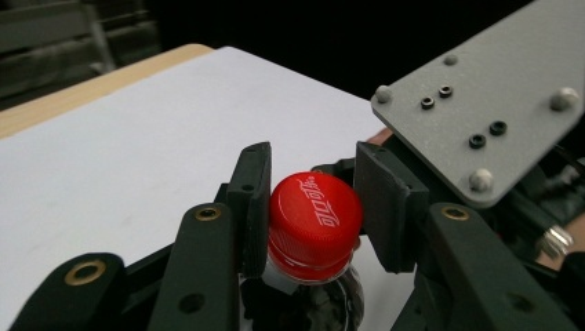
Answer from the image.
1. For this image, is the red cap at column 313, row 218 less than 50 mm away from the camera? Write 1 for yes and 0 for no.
0
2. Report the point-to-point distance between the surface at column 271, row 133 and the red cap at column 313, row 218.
338 mm.
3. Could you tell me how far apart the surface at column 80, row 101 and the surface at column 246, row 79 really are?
250 mm.
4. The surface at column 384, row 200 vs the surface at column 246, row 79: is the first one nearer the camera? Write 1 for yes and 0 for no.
1
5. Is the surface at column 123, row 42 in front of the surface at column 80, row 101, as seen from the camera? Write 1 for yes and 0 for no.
0
